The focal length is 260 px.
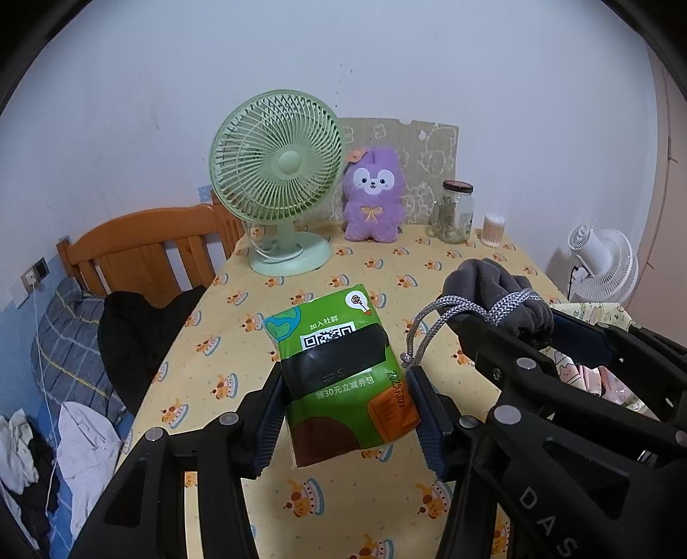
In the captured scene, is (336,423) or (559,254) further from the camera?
(559,254)

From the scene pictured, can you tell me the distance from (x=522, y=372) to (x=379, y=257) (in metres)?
0.47

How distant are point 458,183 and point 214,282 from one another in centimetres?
55.8

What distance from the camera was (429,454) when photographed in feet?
0.24

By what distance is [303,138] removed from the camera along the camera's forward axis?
1.068 ft

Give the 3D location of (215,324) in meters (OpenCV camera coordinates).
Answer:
(-0.201, 0.037, 0.369)

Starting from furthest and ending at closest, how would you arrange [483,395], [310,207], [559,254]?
[559,254] > [310,207] > [483,395]

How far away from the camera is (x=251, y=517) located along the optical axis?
0.16 m

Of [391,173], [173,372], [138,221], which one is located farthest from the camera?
[138,221]

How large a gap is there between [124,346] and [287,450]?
62.5 centimetres

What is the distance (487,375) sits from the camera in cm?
8.5

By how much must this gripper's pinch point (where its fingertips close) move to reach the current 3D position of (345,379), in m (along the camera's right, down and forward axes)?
(0.000, -0.005, -0.034)

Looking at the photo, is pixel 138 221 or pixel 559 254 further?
pixel 559 254

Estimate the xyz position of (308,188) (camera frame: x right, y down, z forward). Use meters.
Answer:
(-0.058, -0.172, 0.377)

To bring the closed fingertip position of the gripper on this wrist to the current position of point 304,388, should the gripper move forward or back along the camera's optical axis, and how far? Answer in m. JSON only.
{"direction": "back", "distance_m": 0.035}

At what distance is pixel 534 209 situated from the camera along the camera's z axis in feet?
2.03

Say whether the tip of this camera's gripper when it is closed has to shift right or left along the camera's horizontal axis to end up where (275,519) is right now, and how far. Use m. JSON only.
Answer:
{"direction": "left", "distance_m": 0.061}

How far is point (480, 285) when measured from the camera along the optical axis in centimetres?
11.3

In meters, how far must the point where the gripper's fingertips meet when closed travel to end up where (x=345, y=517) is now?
0.15

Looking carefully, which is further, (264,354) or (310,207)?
(310,207)

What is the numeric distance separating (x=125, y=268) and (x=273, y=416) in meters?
0.97

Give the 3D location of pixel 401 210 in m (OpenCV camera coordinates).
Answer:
(0.123, -0.202, 0.557)

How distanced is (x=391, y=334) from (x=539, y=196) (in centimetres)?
67.9

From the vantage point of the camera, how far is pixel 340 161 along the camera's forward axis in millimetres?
393

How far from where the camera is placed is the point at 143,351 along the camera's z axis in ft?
1.89

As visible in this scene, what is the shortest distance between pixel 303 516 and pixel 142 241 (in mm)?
843

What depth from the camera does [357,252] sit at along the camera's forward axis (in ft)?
1.78
